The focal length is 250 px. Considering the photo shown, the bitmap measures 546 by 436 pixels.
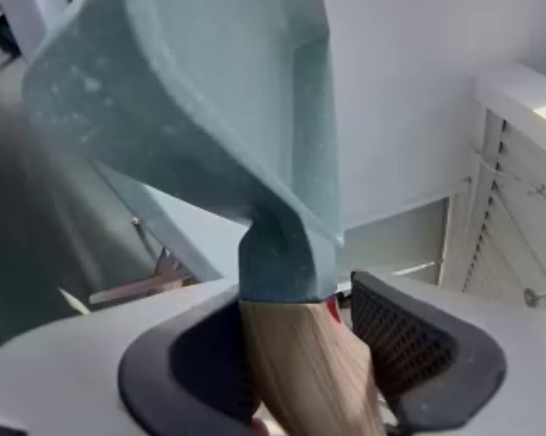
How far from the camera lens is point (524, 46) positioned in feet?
3.654

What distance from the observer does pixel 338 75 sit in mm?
1438

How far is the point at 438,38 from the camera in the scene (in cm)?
119.2

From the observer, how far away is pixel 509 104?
3.748 feet

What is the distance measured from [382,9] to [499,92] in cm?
100.7

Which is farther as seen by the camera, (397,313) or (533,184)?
(533,184)

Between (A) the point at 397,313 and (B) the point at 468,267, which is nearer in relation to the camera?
(A) the point at 397,313

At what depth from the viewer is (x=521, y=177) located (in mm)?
1586

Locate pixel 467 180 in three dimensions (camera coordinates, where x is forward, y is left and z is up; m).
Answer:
(2.110, -1.925, 0.289)

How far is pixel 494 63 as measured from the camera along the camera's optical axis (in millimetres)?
1258

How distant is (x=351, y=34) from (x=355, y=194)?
1340 millimetres

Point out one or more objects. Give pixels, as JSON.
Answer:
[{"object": "wooden handle", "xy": [317, 399]}]

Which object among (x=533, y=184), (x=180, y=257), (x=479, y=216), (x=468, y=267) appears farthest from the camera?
(x=468, y=267)

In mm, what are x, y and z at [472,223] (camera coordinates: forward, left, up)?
(2433, -2230, -164)

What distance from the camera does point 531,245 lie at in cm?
173.1

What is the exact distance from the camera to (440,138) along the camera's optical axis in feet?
5.781

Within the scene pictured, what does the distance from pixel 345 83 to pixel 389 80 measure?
1.048 ft

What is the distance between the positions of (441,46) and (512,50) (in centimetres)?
70.4
